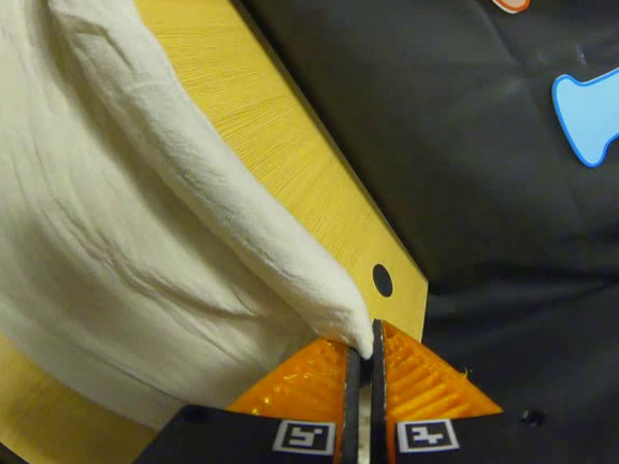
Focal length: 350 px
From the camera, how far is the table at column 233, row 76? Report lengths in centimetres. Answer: 37.5 cm
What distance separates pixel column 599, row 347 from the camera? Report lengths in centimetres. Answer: 50.7 cm
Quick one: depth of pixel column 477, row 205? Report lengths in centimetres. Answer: 51.3 cm
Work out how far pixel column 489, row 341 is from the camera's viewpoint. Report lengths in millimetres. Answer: 713 mm
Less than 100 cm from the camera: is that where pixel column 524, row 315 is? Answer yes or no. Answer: yes
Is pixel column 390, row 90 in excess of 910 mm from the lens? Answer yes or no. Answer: no
